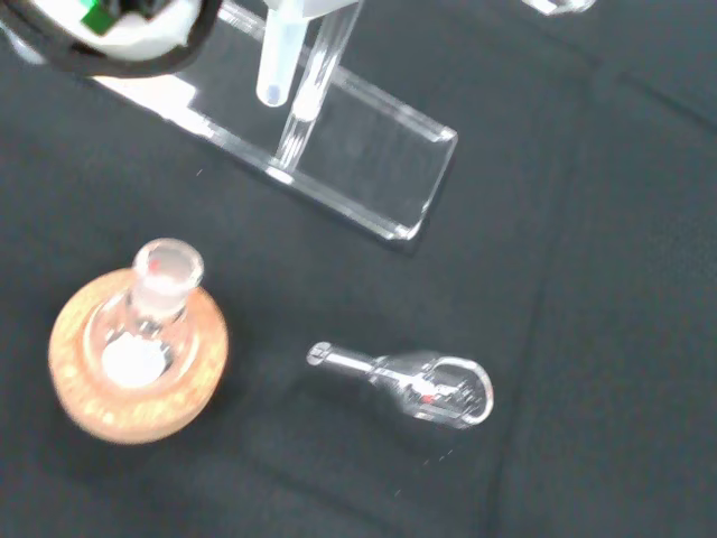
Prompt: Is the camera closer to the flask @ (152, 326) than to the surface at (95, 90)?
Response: Yes.

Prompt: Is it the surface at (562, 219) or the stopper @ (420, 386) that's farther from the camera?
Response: The surface at (562, 219).

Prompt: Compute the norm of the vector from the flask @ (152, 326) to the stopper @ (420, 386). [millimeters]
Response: 156 mm.

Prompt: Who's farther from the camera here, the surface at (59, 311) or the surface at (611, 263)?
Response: The surface at (611, 263).

